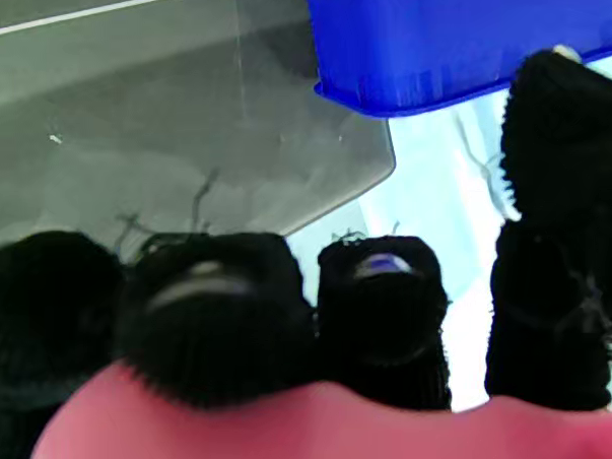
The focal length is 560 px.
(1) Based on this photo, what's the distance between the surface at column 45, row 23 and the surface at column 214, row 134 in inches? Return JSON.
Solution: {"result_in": 5.3}
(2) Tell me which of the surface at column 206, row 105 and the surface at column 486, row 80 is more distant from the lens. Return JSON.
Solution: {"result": "surface at column 206, row 105"}
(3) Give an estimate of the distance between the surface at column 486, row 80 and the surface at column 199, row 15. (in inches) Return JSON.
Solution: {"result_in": 9.3}
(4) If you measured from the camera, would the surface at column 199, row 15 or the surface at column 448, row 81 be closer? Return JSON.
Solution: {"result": "surface at column 448, row 81"}
